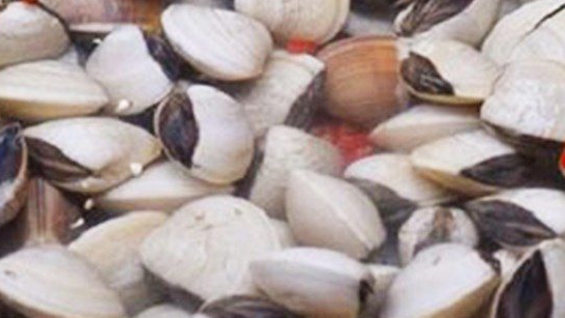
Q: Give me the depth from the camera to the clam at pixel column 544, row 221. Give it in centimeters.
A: 82.6 cm.
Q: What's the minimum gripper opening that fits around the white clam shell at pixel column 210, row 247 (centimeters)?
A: 4.1 cm.
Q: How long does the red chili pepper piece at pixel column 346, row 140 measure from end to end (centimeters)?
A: 2.0 cm.
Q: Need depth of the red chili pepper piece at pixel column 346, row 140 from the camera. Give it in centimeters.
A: 88.1 cm.
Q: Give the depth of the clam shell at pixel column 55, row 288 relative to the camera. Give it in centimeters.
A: 81.1 cm.
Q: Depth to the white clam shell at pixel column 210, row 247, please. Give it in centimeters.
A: 82.4 cm.
